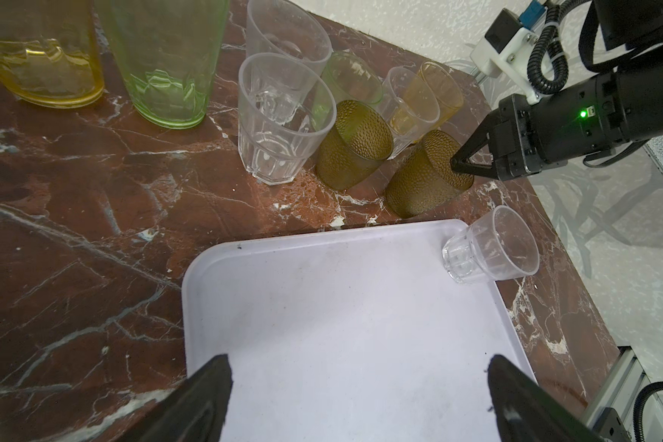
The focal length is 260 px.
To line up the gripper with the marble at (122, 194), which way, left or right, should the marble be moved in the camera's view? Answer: Right.
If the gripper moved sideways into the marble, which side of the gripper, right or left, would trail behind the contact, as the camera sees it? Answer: Right.
